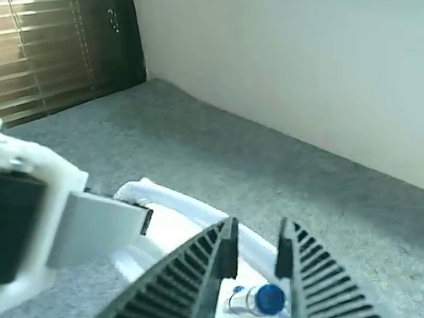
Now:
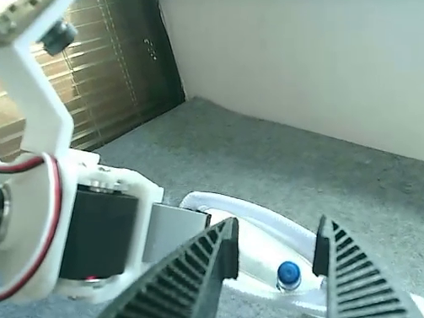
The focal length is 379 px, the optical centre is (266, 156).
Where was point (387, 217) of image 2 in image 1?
[344, 228]
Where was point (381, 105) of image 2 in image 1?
[351, 111]
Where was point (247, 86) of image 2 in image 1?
[214, 74]
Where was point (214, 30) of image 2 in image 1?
[186, 9]
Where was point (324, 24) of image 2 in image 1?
[303, 19]
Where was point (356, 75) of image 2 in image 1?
[330, 77]
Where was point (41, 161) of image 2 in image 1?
out of view
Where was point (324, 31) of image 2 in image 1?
[302, 26]
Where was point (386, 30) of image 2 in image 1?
[366, 34]
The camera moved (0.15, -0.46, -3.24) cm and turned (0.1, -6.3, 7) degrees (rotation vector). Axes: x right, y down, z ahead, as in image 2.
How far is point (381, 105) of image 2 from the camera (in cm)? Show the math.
Match in image 1: (351, 111)
Lens distortion: small
Without the rotation = (351, 111) rotated by (-0.1, 6.3, -7) degrees = (390, 97)
Shift in x = 390 − 381 = 9 px, too small to triangulate
Depth ≈ 50.9 cm
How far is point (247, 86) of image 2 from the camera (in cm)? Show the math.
Match in image 1: (214, 74)
Lens distortion: small
Without the rotation = (214, 74) rotated by (-0.1, 6.3, -7) degrees = (246, 80)
Shift in y = 80 − 86 = -6 px, too small to triangulate
Depth ≈ 66.4 cm
